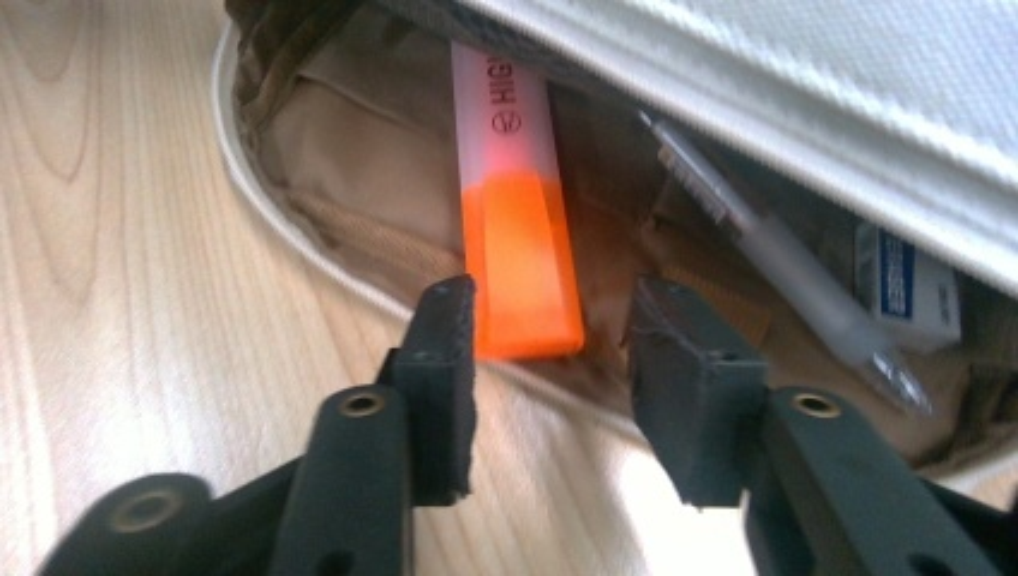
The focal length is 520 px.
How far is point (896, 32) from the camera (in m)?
0.07
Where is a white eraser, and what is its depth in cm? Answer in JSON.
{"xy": [906, 282], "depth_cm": 12.1}
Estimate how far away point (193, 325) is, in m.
0.13
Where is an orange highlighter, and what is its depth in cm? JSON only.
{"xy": [529, 322], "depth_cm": 9.6}
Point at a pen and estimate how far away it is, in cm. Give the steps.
Pixel: (831, 313)
Edge pixels: (657, 120), (923, 414)
Size in the image = sqrt((923 - 657)**2 + (414 - 120)**2) = 396 px
Real size ~ 9.4 cm
Distance from the camera = focal length * real size / size in the image = 520 * 9.4 / 396 = 12.3 cm
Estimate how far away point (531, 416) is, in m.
0.12
